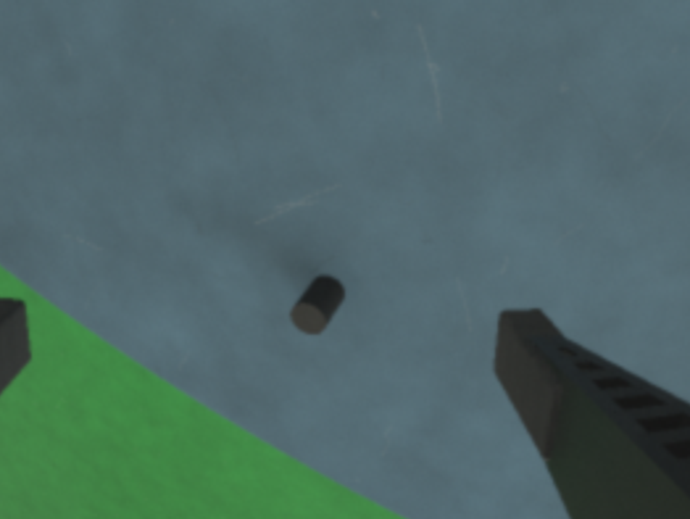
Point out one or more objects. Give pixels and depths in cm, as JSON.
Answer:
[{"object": "cap", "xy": [317, 304], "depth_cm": 28.5}]

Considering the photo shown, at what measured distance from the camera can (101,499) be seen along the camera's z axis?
1855mm

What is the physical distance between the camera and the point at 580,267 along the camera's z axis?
25.8 cm

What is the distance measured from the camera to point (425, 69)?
0.24 metres

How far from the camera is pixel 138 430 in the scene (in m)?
1.58

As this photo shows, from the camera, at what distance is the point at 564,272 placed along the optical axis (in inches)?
10.28

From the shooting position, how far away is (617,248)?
0.25 meters
